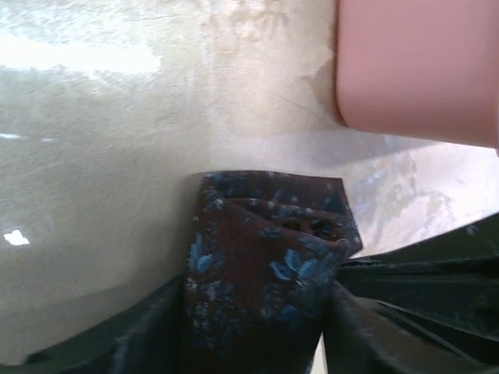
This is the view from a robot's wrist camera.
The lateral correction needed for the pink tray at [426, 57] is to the right.
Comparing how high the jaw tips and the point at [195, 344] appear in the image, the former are higher.
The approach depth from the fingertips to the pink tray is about 8 centimetres.
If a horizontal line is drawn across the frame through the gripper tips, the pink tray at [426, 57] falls above it.
